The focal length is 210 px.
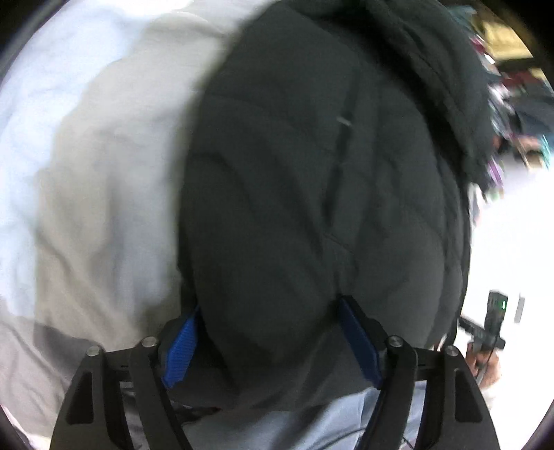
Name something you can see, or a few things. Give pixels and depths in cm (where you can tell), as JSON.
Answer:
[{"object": "black jacket", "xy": [312, 194], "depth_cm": 10.5}, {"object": "bed", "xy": [87, 194]}]

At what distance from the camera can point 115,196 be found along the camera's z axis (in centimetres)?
9.1

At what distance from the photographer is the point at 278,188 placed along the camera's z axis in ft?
0.32

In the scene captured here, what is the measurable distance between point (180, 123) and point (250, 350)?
128 mm

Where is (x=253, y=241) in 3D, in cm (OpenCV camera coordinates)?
(-0.9, 0.0, 9.4)

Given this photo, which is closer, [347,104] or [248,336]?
[248,336]

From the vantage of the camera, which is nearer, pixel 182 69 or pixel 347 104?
pixel 182 69

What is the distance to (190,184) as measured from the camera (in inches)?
3.69

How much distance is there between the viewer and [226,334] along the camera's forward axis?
9.0cm

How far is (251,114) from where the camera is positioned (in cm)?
9.4

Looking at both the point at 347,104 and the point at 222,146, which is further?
the point at 347,104

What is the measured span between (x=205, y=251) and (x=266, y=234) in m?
0.03

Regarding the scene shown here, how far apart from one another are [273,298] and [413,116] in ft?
0.82

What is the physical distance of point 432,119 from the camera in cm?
21.5

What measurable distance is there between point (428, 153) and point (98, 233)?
0.32 meters

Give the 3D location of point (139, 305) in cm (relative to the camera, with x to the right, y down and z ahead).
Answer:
(-7.9, 3.8, 10.3)

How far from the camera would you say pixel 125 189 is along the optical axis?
0.09m

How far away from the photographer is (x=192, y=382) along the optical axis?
0.09 meters
